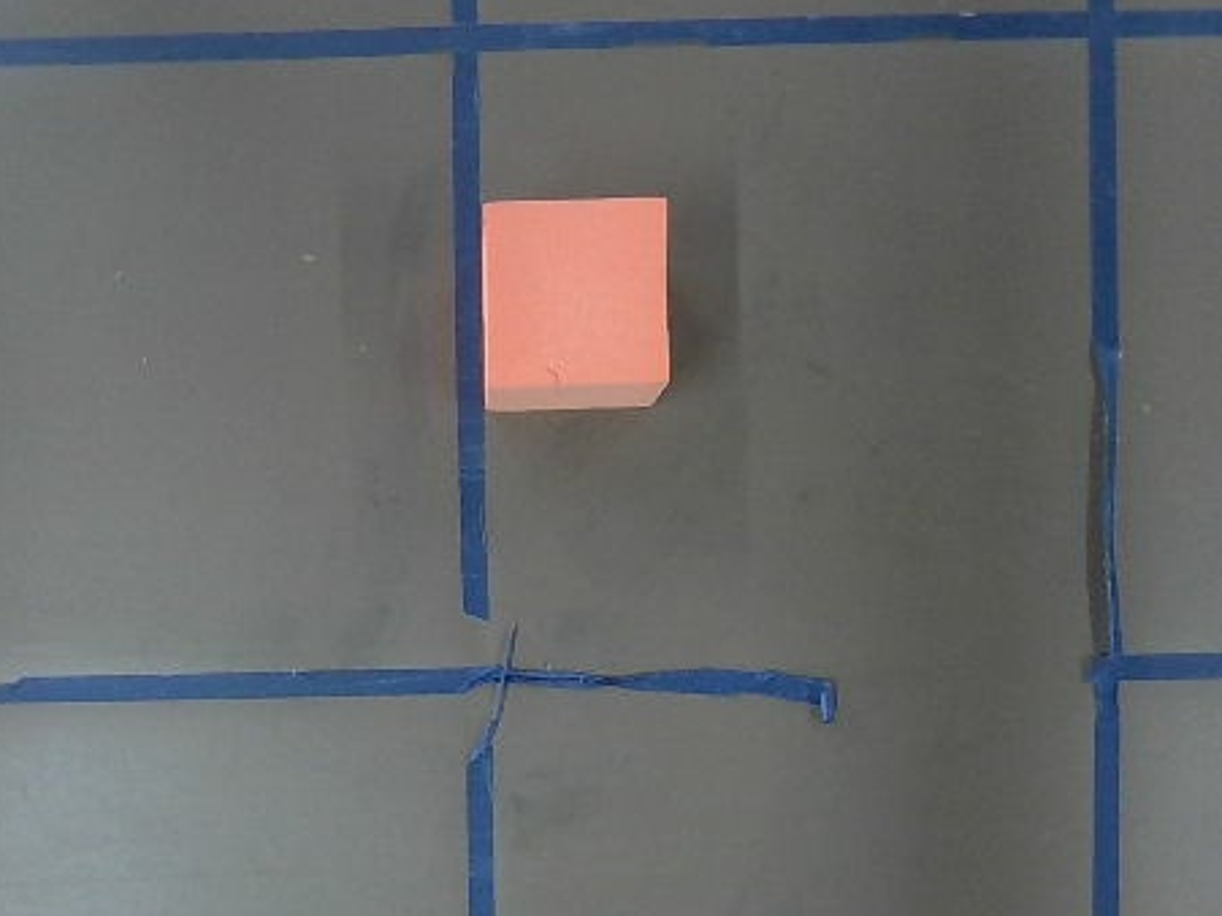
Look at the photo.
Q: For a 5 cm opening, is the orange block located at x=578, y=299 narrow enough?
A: No
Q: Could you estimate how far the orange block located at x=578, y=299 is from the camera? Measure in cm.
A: 41.4 cm
